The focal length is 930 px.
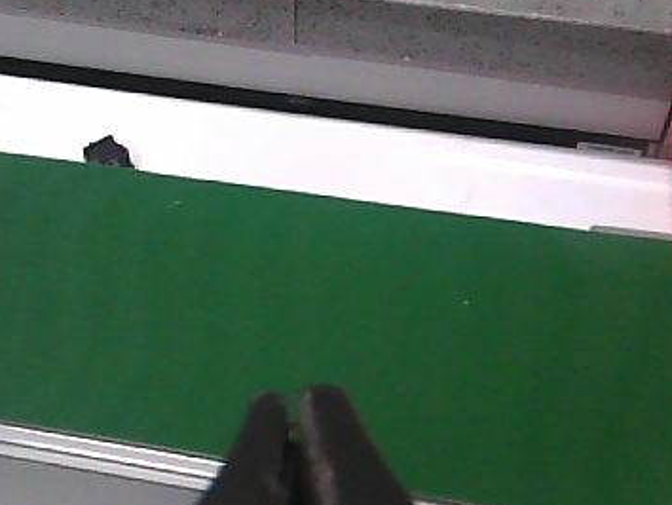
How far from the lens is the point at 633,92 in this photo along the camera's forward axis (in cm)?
52.3

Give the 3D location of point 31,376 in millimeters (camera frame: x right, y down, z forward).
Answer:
(-116, 47, 354)

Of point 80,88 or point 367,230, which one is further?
point 80,88

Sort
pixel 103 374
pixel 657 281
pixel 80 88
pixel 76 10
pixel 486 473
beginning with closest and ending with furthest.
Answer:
1. pixel 486 473
2. pixel 103 374
3. pixel 657 281
4. pixel 76 10
5. pixel 80 88

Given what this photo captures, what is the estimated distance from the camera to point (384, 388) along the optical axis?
359mm

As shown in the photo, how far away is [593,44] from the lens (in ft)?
1.66

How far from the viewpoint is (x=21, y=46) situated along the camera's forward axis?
598 millimetres

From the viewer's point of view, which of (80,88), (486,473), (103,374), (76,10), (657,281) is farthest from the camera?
(80,88)

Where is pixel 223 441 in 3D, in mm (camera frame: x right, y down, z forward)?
(-41, 68, 339)

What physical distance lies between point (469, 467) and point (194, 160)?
286 millimetres

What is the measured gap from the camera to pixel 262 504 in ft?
0.28

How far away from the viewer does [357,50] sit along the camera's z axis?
536 mm

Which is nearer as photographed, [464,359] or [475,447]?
[475,447]

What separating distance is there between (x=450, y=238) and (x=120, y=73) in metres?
0.29

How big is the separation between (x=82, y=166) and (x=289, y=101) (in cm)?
18.5

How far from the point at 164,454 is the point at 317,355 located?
7.1 cm

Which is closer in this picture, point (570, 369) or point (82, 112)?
point (570, 369)

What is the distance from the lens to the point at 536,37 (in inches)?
19.99

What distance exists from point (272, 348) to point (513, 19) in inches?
9.53

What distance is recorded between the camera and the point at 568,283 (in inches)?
15.71

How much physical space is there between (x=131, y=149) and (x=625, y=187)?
29.1 cm

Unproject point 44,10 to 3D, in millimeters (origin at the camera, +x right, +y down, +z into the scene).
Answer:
(-178, -148, 560)

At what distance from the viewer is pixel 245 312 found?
15.02 inches
